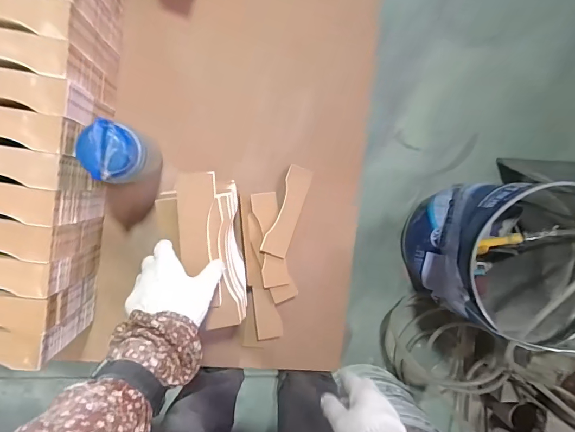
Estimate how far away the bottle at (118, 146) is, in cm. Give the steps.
Edge pixels: (75, 153), (161, 153)
True size ≈ 14.3 cm
Size in pixels = 161 - 75 = 86 px
Focal length ≈ 400 px
Distance = focal length × true size / size in pixels = 400 × 14.3 / 86 = 66.5 cm
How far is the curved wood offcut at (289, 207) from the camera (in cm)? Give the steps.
Edge pixels: (302, 168), (271, 255)
True size ≈ 19.2 cm
Size in pixels = √((302 - 271)² + (255 - 168)²) = 92 px
Distance = focal length × true size / size in pixels = 400 × 19.2 / 92 = 83.5 cm
